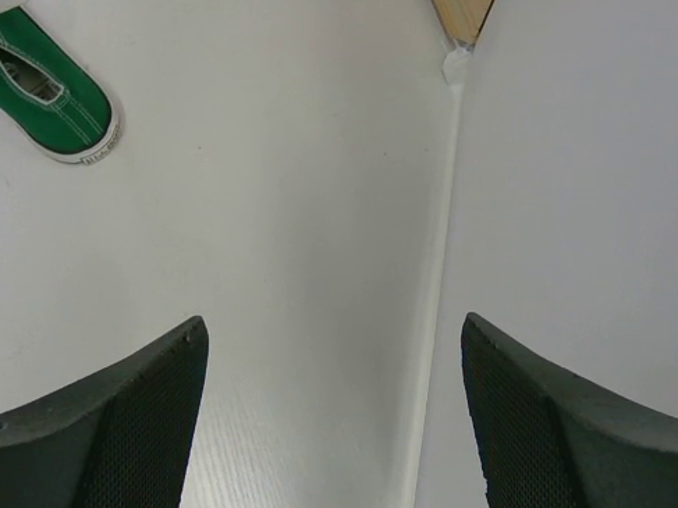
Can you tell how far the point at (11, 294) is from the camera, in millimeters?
400 millimeters

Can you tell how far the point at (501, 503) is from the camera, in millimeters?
111 millimeters

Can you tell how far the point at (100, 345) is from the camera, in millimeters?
394 millimeters

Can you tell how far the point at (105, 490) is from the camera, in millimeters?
84 millimeters

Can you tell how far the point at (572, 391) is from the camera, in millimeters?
91 millimeters

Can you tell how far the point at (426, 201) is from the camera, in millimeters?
436 millimeters

